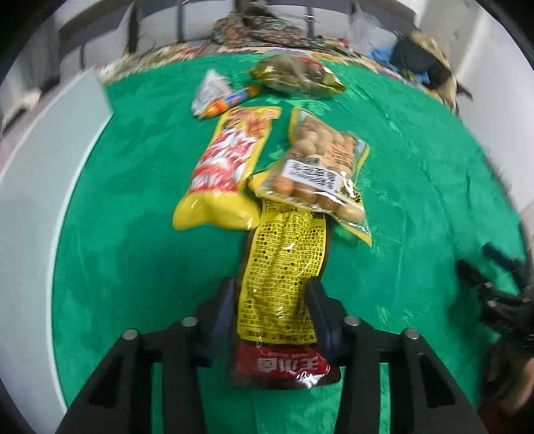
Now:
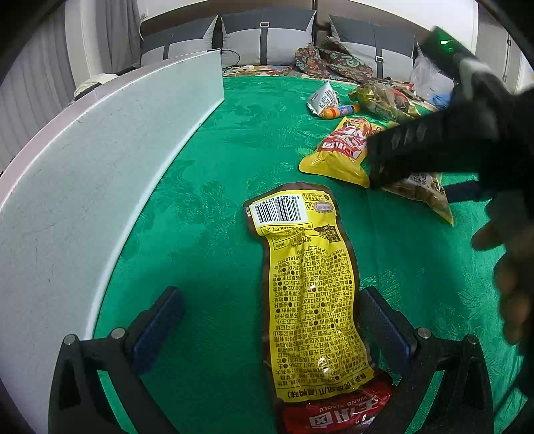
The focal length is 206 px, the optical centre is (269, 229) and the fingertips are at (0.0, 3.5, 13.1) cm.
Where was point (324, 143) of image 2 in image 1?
[193, 179]
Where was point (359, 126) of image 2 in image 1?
[241, 125]
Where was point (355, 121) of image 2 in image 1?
[235, 120]
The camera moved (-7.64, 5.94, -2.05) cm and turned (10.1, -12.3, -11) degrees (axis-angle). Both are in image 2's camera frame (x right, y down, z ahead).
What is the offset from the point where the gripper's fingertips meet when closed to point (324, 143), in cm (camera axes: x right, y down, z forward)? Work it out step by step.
Match in image 1: (193, 179)
Lens distortion: too large to triangulate
Depth ~ 17.4 cm
Right of the camera ~ 5.1 cm
Down from the camera ~ -8.0 cm
From the fingertips = (right, down, depth) - fingertips = (5.1, -8.0, 17.4) - (0.0, 3.5, 13.1) = (5.1, -11.5, 4.3) cm
Between the fingers? no
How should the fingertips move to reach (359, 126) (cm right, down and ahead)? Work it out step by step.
Match in image 1: (241, 125)
Lens distortion: too large to triangulate
Depth ~ 19.6 cm
Right of the camera ~ 10.2 cm
Down from the camera ~ -11.8 cm
From the fingertips = (right, down, depth) - fingertips = (10.2, -11.8, 19.6) - (0.0, 3.5, 13.1) = (10.2, -15.3, 6.5) cm
Between the fingers? no
